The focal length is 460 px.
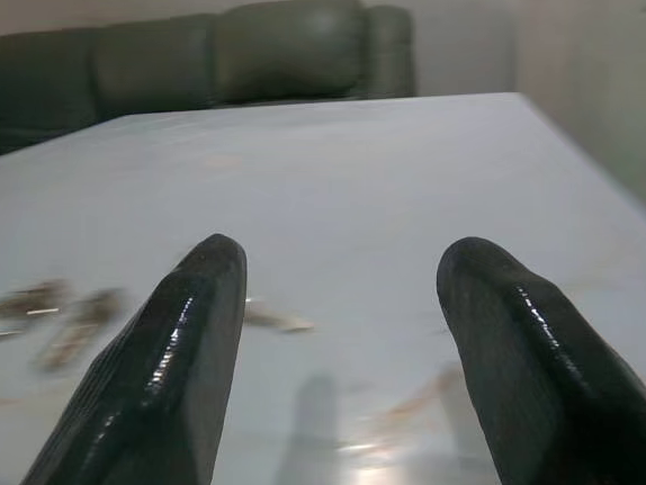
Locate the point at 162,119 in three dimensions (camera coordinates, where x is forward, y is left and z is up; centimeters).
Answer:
(76.1, 27.6, 21.1)

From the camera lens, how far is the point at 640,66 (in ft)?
2.630

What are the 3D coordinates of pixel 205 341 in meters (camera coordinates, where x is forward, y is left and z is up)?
(0.067, 0.017, -0.015)

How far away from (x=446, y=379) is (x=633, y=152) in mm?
855

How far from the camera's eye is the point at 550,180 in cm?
37.4

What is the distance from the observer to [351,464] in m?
0.150

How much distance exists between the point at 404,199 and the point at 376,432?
0.743ft

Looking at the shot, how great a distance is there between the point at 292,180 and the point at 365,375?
0.266 m

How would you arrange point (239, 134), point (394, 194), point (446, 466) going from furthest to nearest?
point (239, 134) > point (394, 194) > point (446, 466)

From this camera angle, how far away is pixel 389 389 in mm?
175

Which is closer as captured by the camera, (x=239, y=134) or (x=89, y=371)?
(x=89, y=371)

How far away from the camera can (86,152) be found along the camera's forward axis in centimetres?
63.8

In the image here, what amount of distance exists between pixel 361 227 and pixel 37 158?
0.547m

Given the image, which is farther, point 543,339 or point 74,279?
point 74,279

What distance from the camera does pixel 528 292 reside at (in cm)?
7.3

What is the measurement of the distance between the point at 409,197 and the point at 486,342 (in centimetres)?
29.0

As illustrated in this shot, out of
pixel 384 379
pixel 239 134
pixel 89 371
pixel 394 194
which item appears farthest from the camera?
pixel 239 134

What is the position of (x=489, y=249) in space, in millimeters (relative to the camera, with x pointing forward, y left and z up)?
(92, -34, -1)

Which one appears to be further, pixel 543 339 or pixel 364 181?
pixel 364 181

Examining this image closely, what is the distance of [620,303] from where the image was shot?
0.212 m

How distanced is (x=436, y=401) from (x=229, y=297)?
0.115 metres

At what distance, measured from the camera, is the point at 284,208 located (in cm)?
35.7

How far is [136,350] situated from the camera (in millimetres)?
61
